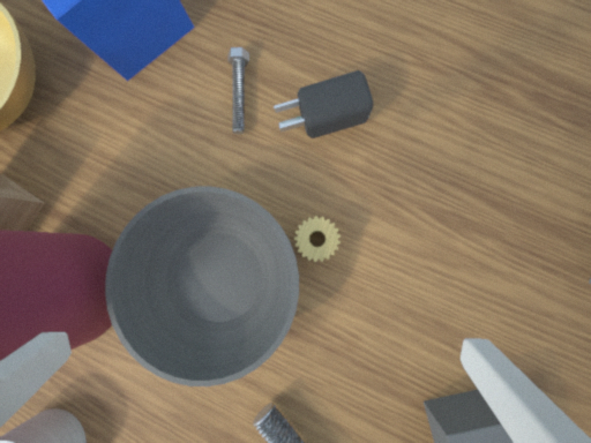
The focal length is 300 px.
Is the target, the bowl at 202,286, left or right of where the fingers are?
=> My answer: left.
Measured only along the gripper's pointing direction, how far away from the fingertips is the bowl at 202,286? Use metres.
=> The bowl at 202,286: 0.103 m.
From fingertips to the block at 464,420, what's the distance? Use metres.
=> 0.140 m.
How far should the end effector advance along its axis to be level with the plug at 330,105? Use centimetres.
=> Around 11.4 cm forward.
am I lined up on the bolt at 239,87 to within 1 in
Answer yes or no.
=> no
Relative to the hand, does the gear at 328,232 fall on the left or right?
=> Confirmed: right.
